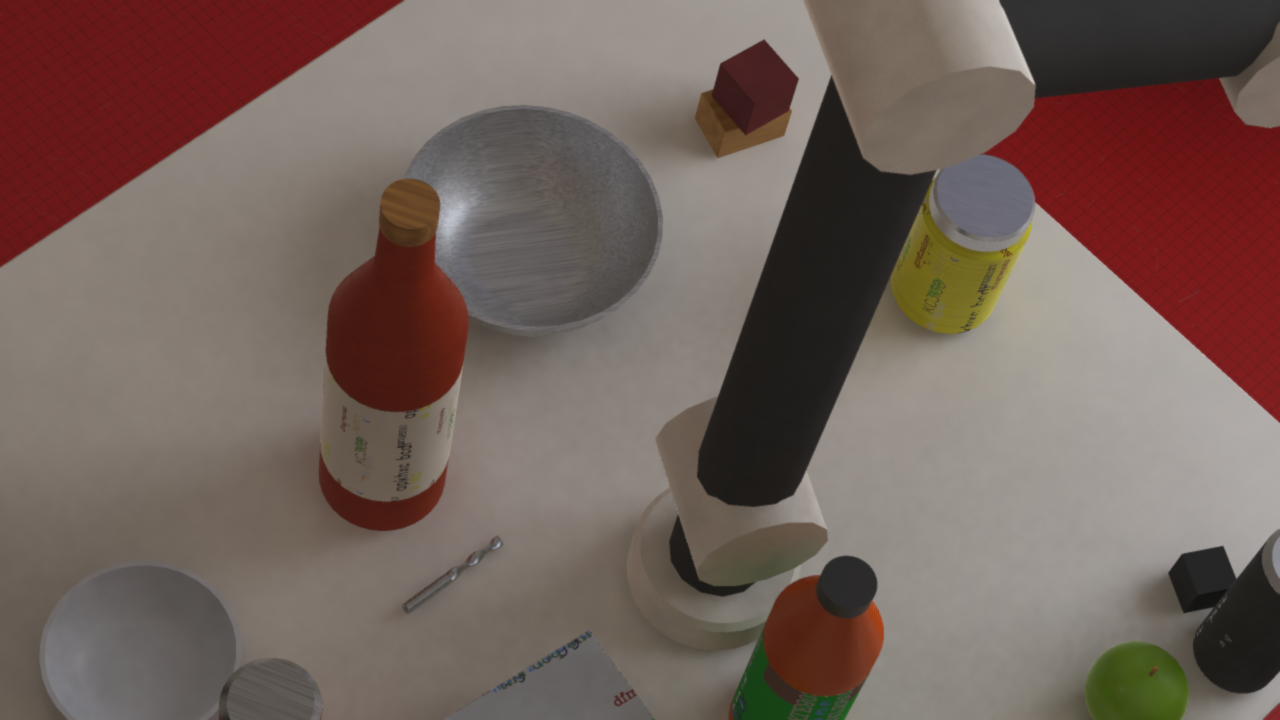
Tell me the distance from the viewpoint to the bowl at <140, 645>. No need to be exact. 1.5 m.
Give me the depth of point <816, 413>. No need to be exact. 1.3 m.
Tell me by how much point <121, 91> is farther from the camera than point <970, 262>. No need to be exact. 1.1 m.
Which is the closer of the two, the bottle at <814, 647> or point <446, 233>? The bottle at <814, 647>.
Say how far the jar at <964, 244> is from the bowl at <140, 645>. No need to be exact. 0.5 m.
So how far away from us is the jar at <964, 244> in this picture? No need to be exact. 1.6 m.
